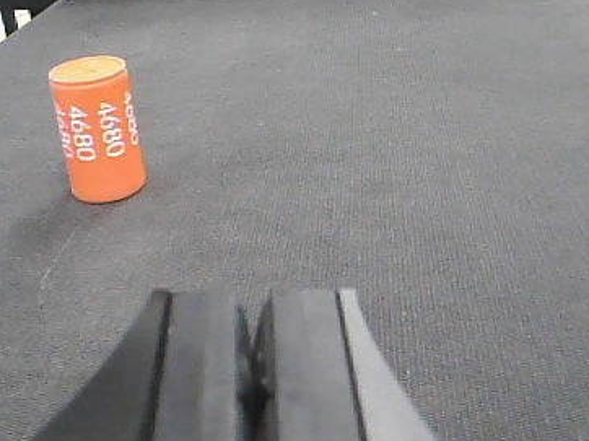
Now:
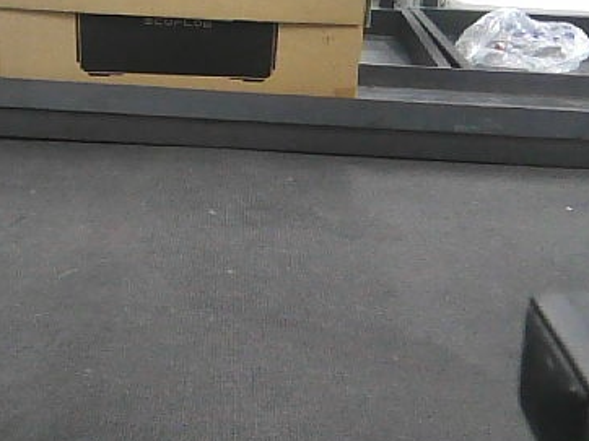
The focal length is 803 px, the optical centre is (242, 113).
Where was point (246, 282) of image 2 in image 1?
[419, 55]
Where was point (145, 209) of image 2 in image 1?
[305, 18]
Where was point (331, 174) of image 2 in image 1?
out of view
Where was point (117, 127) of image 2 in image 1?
out of view
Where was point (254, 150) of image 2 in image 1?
out of view
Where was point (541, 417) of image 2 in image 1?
on the gripper
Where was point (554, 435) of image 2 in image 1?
on the gripper
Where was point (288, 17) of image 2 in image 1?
out of view
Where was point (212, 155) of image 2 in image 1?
out of view
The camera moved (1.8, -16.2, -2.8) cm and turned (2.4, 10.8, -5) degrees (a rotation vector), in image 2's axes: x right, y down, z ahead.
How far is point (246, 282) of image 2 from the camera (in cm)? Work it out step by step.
Same point in image 1: (419, 55)
Lens distortion: small
Corrected for the turn = (419, 55) rotated by (-2.4, -10.8, 5) degrees = (268, 98)
Disparity in y = 98 − 282 = -184 px
Pixels from centre = 98 − 113 = -15 px
Depth = (focal length × move down − pixels from centre × move ahead) / disparity = (803 × (-16.2) − (-15) × (-2.8)) / (-184) = (-13008.6 − 42) / (-184) = -13050.6 / (-184) = 70.9 cm
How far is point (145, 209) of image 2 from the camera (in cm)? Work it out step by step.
Same point in image 1: (305, 18)
Lens distortion: small
Corrected for the turn = (305, 18) rotated by (-2.4, -10.8, 5) degrees = (160, 51)
Disparity in y = 51 − 209 = -158 px
Pixels from centre = 51 − 113 = -62 px
Depth = (focal length × move down − pixels from centre × move ahead) / disparity = (803 × (-16.2) − (-62) × (-2.8)) / (-158) = (-13008.6 − 173.6) / (-158) = -13182.2 / (-158) = 83.4 cm
